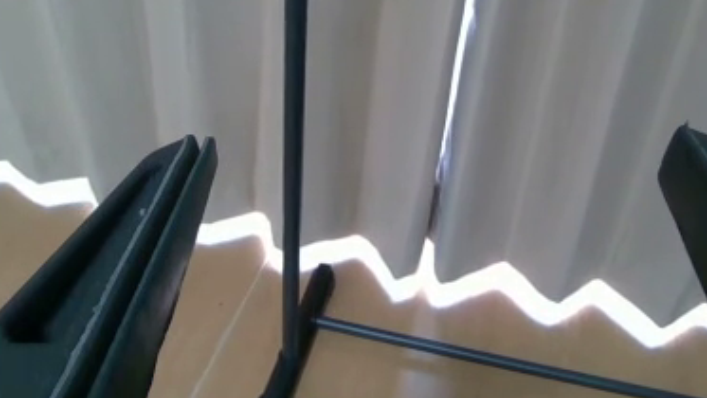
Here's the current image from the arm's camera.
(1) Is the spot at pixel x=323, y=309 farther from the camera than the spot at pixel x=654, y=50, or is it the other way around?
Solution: the spot at pixel x=323, y=309
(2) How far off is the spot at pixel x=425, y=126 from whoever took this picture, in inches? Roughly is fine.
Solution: 36 in
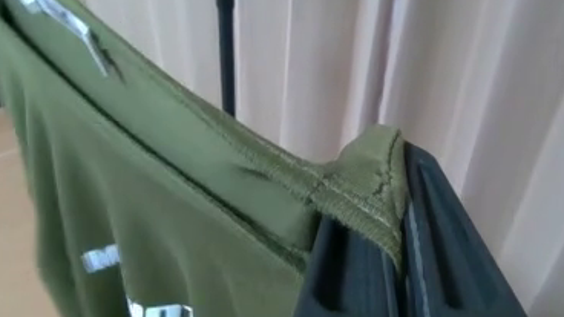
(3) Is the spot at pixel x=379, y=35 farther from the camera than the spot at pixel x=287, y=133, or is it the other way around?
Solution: the spot at pixel x=287, y=133
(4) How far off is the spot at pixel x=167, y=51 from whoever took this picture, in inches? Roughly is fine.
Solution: 49 in
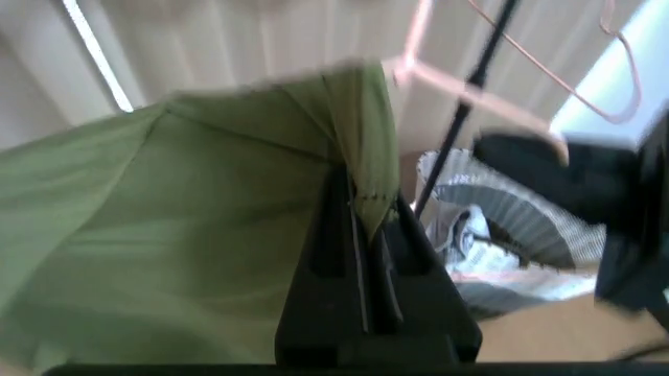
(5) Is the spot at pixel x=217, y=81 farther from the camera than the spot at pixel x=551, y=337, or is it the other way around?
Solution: the spot at pixel x=551, y=337
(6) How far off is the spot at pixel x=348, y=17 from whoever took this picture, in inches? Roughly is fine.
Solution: 25 in
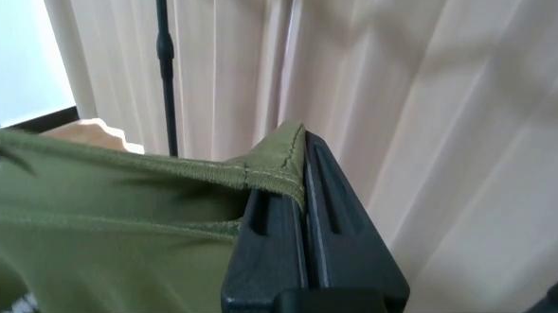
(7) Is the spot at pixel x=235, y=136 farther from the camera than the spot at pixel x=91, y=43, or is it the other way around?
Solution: the spot at pixel x=91, y=43
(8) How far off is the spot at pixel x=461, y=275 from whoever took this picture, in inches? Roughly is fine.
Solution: 27 in
